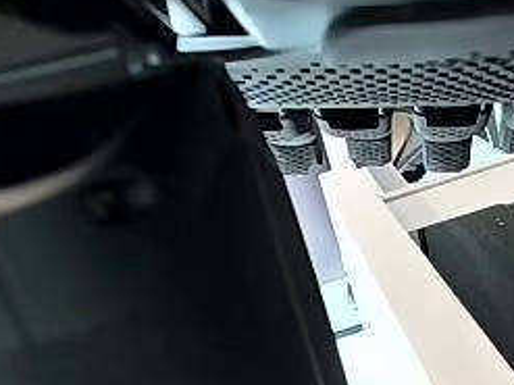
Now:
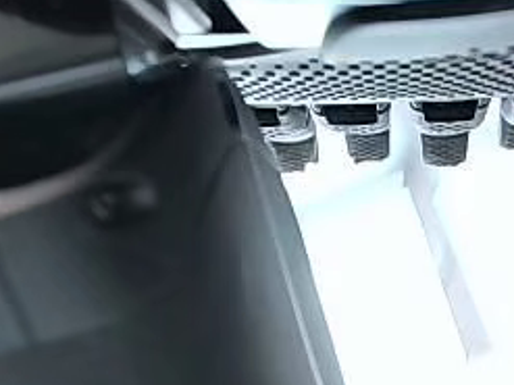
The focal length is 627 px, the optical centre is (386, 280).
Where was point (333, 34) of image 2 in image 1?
on the gripper
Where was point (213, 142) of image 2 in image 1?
on the gripper
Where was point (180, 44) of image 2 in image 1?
on the gripper
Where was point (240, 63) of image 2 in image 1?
on the gripper
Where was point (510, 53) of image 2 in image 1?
on the gripper
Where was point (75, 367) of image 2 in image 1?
on the gripper
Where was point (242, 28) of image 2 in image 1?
on the gripper
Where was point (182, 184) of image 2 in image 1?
on the gripper
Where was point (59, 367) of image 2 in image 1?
on the gripper
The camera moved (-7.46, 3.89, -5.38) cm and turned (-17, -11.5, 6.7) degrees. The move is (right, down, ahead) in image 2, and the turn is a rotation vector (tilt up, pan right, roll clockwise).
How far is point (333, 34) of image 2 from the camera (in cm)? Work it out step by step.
Same point in image 1: it moves with the camera, so can't triangulate
Estimated depth ≈ 5.9 cm
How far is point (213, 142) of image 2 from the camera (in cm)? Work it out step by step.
Same point in image 1: it moves with the camera, so can't triangulate
Estimated depth ≈ 5.6 cm
